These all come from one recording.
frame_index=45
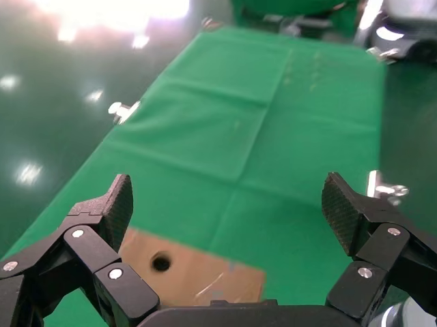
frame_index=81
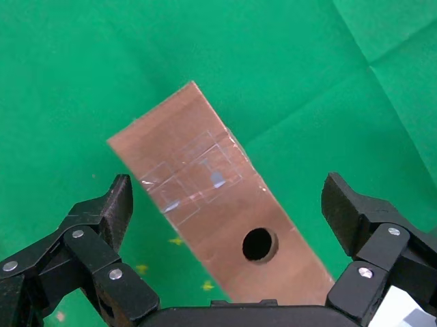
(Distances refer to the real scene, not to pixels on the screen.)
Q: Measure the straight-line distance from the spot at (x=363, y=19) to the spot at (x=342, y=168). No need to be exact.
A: 214 mm
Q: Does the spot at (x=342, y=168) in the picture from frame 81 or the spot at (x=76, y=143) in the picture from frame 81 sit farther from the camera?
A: the spot at (x=342, y=168) in the picture from frame 81
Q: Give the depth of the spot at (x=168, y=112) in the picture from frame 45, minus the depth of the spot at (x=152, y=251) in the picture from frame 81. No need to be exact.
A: 343 mm
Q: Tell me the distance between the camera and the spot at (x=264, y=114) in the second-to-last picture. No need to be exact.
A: 752 mm
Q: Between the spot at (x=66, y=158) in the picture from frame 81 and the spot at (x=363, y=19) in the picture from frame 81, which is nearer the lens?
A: the spot at (x=66, y=158) in the picture from frame 81
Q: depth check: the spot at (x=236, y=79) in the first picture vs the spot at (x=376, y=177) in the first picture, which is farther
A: the spot at (x=236, y=79) in the first picture
